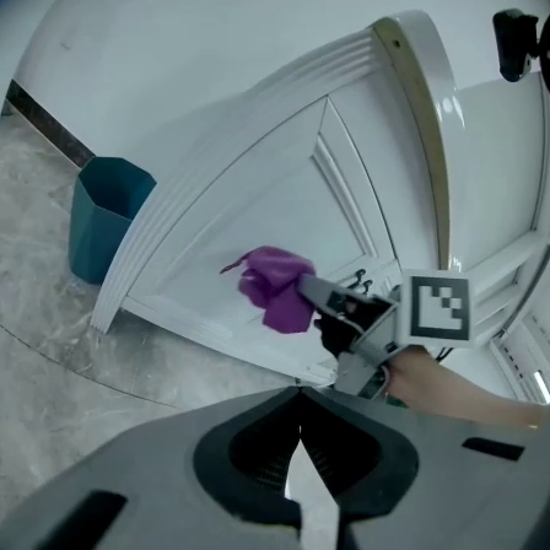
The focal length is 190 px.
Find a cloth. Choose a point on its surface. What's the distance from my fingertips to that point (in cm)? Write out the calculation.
Where the fingertips would meet: pixel (310, 382), depth ≈ 11.0 cm
Cloth: pixel (268, 281), depth ≈ 23.6 cm
Ahead = object depth − fingertip depth = 23.6 − 11.0 = 12.6 cm
Right of the fingertips ≈ -4.5 cm
Down from the fingertips ≈ -7.3 cm
Total distance = √(ahead² + right² + down²) = √(12.6² + (-4.5)² + (-7.3)²) = 15.2 cm
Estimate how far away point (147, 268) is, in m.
0.255
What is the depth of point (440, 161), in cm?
17.0
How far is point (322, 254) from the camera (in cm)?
29.9
